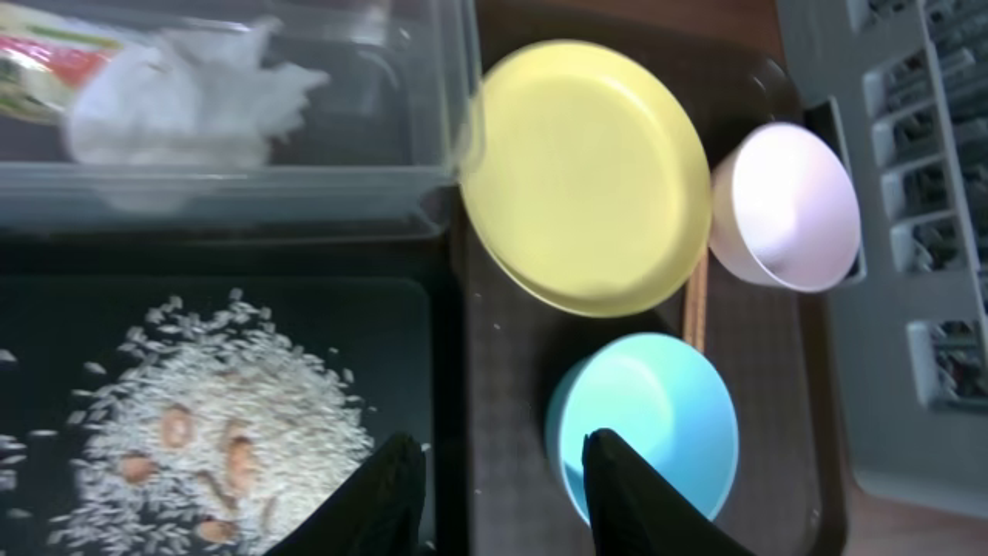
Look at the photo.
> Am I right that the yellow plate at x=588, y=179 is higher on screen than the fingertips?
Yes.
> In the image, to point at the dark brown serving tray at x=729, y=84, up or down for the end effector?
Head up to aim at the dark brown serving tray at x=729, y=84.
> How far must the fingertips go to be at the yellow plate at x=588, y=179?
Estimated at 277 mm.
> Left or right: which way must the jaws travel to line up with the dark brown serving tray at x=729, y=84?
I'd say right.
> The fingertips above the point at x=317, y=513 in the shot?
Yes.
